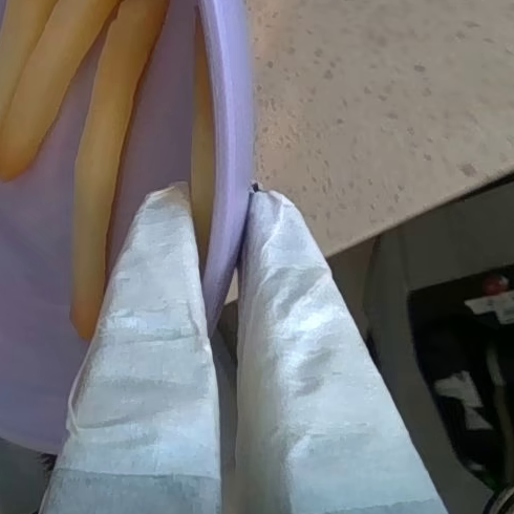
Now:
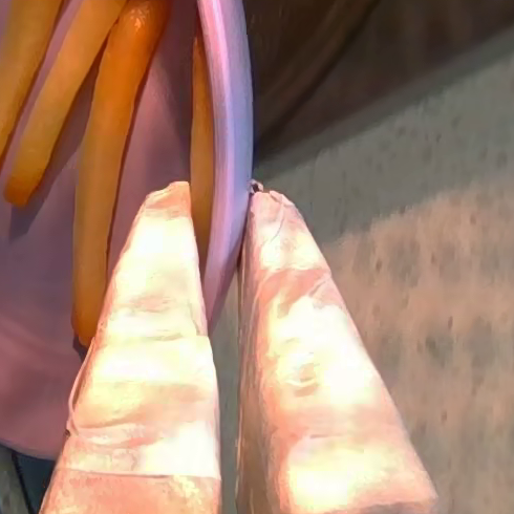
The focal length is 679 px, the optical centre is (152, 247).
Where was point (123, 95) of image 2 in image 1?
moved
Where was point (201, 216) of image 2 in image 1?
on the gripper
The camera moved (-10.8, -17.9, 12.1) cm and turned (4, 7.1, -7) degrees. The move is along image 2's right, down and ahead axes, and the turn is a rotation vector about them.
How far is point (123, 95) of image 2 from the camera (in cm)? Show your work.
In image 1: it moved, so can't triangulate
Depth ≈ 14.6 cm
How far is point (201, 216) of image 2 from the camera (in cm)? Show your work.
In image 1: it moves with the camera, so can't triangulate
Depth ≈ 11.3 cm
